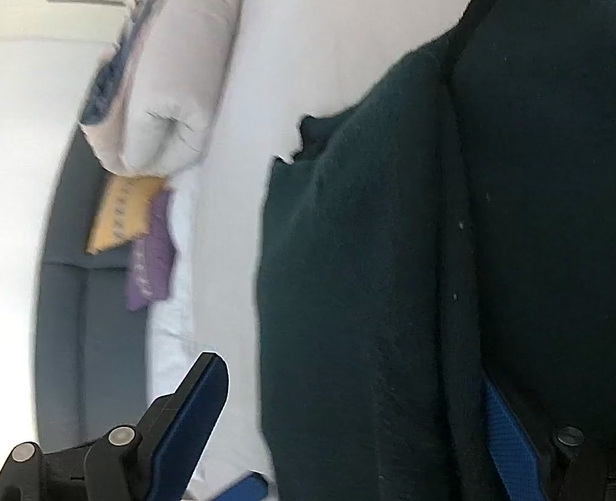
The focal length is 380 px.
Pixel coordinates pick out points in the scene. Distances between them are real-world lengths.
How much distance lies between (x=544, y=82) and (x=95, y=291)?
192.1 centimetres

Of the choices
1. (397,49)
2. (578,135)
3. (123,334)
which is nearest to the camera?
(578,135)

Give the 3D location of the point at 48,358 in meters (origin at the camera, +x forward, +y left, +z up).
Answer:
(1.437, 1.254, -0.495)

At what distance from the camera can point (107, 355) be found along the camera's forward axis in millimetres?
1543

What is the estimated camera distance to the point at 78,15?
1977 millimetres

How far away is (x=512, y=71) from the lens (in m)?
0.110

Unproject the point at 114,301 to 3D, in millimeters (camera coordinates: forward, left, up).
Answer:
(1639, 941, -234)

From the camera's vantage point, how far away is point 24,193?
186.8 centimetres

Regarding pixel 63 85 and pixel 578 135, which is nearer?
pixel 578 135

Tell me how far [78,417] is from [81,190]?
1.168 metres

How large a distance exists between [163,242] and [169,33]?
0.789 m

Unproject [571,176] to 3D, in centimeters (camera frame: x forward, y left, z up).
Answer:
(9.2, -7.9, 2.3)

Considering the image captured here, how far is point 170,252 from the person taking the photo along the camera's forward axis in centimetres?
142.8

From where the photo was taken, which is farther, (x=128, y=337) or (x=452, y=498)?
(x=128, y=337)

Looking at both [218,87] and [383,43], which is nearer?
[383,43]

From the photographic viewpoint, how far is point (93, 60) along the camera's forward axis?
220.8cm

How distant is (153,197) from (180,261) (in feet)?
1.131

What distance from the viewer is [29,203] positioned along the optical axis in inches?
73.37

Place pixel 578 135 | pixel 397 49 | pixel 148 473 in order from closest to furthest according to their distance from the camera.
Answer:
pixel 148 473
pixel 578 135
pixel 397 49

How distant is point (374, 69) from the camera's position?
0.874 ft

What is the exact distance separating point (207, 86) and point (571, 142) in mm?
1197

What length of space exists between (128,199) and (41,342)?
819 mm

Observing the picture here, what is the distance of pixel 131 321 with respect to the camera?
1.619 m
